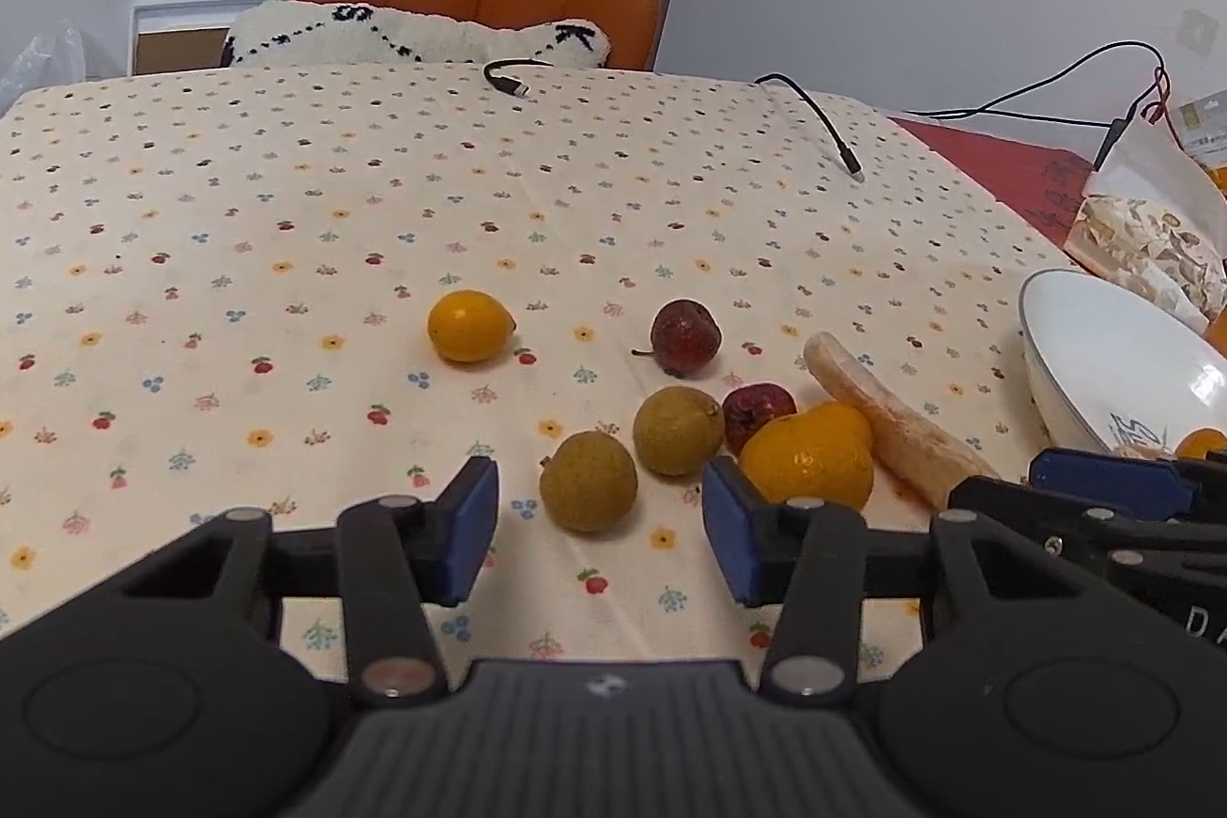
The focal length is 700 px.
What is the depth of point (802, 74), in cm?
135.0
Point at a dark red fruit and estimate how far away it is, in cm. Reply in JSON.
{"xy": [682, 337], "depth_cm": 23.4}
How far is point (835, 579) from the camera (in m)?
0.079
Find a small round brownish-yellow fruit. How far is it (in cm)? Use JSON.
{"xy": [589, 482], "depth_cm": 17.2}
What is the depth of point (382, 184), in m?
0.311
